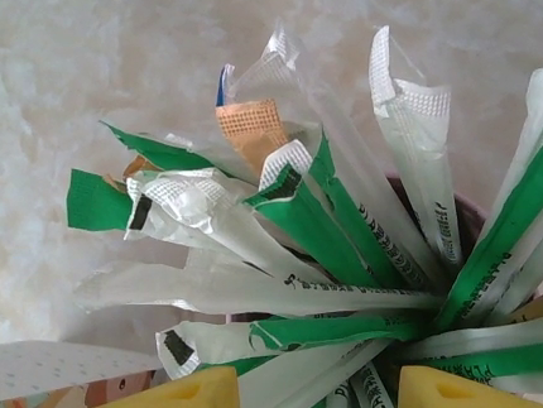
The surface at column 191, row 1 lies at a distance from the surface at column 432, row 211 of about 331 mm.
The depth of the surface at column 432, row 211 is 140 mm.
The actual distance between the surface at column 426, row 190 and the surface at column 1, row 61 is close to 431 mm.
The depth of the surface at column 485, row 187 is 313 mm.
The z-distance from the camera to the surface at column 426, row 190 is 127 mm.
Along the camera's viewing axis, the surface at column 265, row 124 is 111 mm out.
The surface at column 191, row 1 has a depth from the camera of 405 mm.
